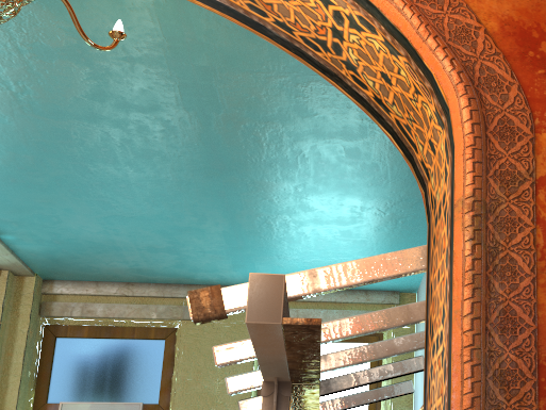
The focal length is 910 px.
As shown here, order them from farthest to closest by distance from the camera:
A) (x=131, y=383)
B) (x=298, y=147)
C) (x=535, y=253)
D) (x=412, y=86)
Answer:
(x=131, y=383), (x=298, y=147), (x=412, y=86), (x=535, y=253)

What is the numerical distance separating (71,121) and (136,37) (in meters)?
1.51

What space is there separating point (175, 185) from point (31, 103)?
168 centimetres

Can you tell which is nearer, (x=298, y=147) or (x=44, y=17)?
(x=44, y=17)

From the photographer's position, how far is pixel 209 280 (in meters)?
11.7

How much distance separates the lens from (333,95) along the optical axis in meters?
6.85

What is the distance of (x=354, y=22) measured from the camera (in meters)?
4.63

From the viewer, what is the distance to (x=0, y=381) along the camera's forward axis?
11.3m

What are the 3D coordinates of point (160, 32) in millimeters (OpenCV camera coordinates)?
(-686, -1086, 6296)

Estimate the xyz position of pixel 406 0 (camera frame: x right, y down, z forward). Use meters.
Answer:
(0.58, -0.93, 4.18)

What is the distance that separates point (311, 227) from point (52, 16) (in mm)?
3984

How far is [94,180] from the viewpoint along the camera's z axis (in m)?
8.81

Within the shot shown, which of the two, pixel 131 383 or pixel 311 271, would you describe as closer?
pixel 311 271

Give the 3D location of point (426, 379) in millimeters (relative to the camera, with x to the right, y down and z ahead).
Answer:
(790, 906, 4659)

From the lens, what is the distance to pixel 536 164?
3.96 metres

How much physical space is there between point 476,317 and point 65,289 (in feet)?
29.2

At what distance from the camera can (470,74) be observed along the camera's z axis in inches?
162

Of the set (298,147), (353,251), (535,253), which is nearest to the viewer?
(535,253)

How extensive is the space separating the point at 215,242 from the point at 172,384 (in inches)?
89.6

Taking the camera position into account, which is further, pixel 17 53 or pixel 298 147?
pixel 298 147

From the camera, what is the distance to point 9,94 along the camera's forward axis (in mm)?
7343

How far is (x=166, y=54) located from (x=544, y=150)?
3268 mm

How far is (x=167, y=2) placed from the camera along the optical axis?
19.6 ft
